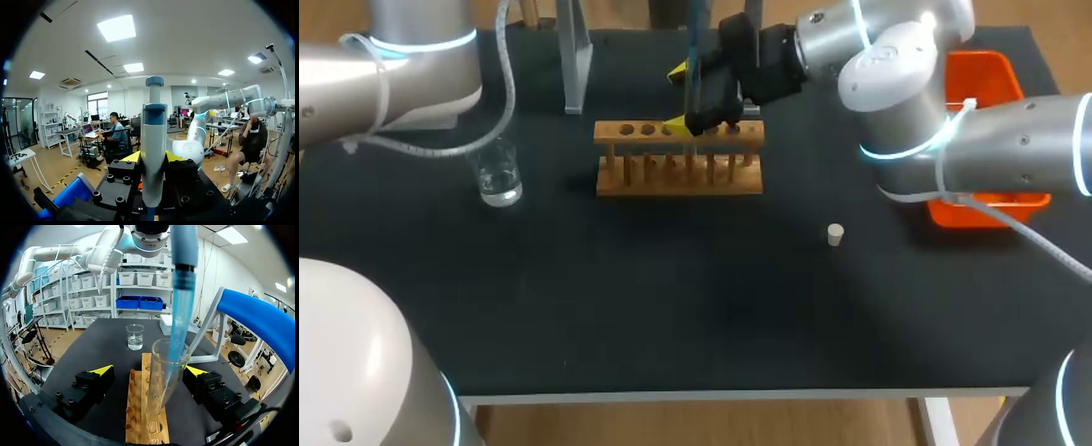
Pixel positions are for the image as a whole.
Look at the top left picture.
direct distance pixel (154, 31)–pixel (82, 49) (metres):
1.54
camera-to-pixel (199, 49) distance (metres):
1.82
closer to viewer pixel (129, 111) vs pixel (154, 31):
pixel (154, 31)
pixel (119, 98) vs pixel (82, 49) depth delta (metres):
4.00
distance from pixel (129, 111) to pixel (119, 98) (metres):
0.98
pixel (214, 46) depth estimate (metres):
1.52
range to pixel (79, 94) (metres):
4.68
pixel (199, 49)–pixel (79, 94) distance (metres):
6.35
